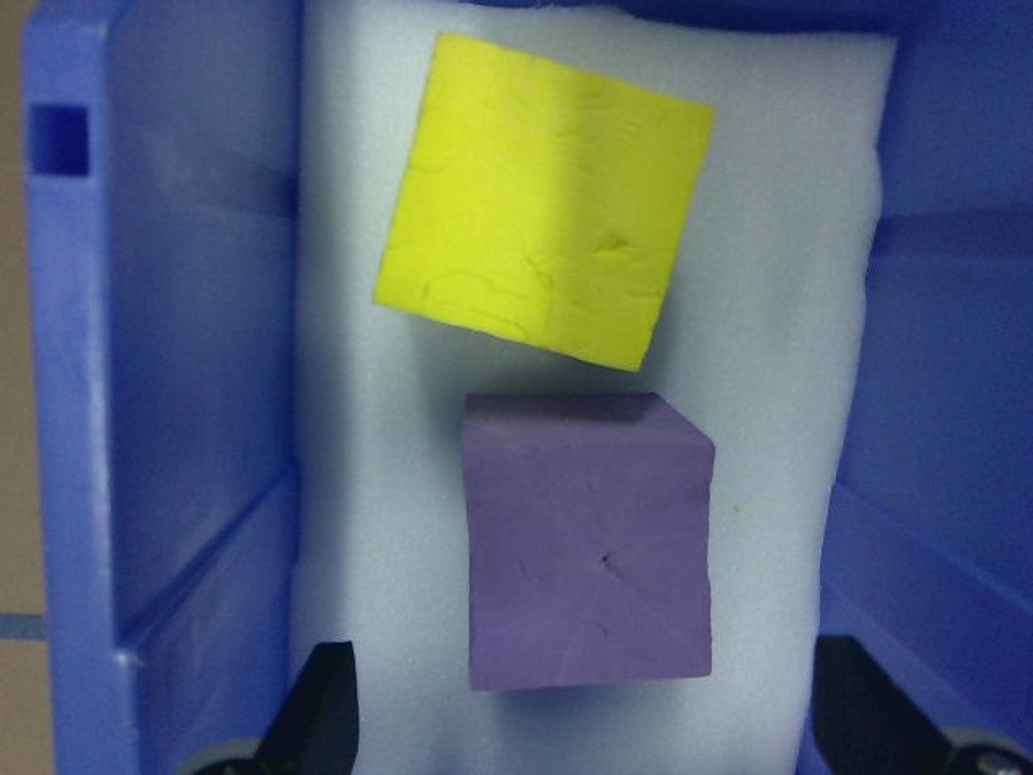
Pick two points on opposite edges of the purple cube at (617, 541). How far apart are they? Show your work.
Actual size ≈ 5.5 cm
Edge pixels: (471, 543), (708, 540)
Apparent size = √((708 - 471)² + (543 - 540)²) = 237 px
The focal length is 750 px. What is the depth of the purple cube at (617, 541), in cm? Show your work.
Depth = focal length · actual size / apparent size = 750 · 5.5 / 237 = 17.4 cm
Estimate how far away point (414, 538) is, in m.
0.232
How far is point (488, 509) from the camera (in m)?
0.170
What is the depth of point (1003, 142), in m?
0.176
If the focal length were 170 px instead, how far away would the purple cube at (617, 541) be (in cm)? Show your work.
Depth = focal length · actual size / apparent size = 170 · 5.5 / 237 = 3.9 cm
